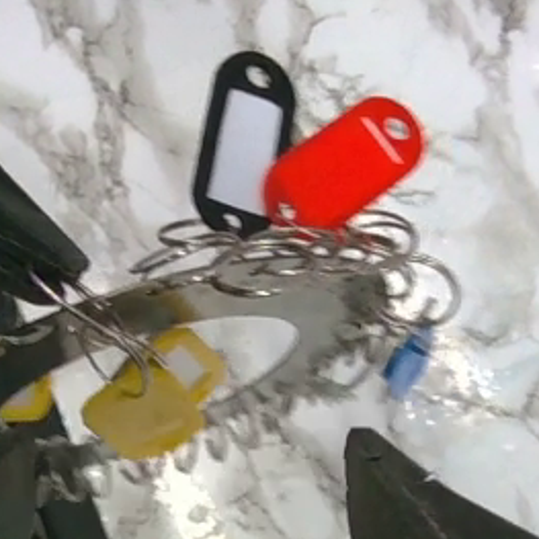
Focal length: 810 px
If a robot mixed up left and right and fetched what it thought was the left one of the red tag at x=363, y=152 and the yellow tag at x=31, y=406 in this image, which would it bring, the yellow tag at x=31, y=406 or the red tag at x=363, y=152? Answer: the red tag
To centre the red tag at x=363, y=152 by trimming the frame, which side should I trim, left or right? Answer: left
Which vertical line of a 3x3 composition grid lies closer to the yellow tag at x=31, y=406: left or right? Answer: left
Cropping in from just one edge, from which edge, top or bottom, would the red tag at x=363, y=152 survive longer than the yellow tag at x=31, y=406? Answer: bottom
